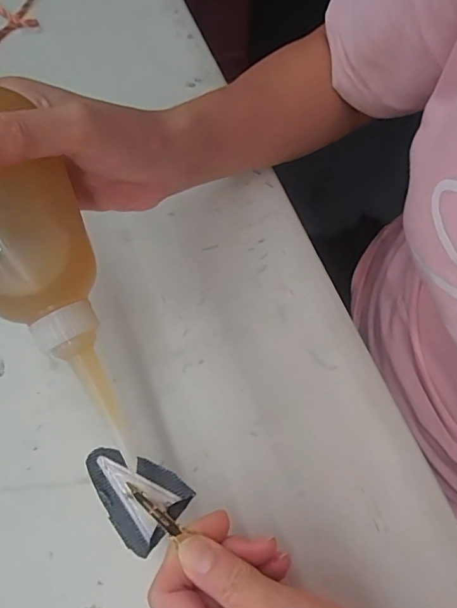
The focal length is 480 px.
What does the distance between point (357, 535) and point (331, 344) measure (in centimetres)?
11.5

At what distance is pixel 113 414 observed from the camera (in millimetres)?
219

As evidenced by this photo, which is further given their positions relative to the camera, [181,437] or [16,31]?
[16,31]

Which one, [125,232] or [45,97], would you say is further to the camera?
[125,232]

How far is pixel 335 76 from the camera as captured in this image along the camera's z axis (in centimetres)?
35.9

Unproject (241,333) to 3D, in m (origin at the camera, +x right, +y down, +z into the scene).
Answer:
(0.009, 0.020, 0.323)

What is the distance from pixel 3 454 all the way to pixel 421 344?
0.311 meters

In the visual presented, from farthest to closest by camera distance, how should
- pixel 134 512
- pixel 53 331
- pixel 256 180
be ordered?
pixel 256 180
pixel 134 512
pixel 53 331

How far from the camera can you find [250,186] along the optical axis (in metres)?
0.374

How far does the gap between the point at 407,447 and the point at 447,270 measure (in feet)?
0.360

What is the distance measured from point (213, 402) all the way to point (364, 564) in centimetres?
12.5

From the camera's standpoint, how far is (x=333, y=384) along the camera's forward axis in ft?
1.015

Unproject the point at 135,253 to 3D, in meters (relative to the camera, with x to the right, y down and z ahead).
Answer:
(-0.069, -0.038, 0.351)

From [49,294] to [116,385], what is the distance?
0.390ft

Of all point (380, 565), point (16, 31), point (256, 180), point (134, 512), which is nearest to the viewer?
point (134, 512)

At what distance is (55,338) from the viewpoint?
0.685ft

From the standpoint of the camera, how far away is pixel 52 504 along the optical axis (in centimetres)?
28.2

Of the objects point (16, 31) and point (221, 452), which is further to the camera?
point (16, 31)

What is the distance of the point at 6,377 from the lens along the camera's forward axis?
1.021ft

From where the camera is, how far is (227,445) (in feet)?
0.968

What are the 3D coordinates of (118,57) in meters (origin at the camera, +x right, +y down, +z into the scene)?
(-0.105, -0.235, 0.453)

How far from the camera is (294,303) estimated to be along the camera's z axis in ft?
1.086

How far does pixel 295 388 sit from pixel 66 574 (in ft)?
0.563
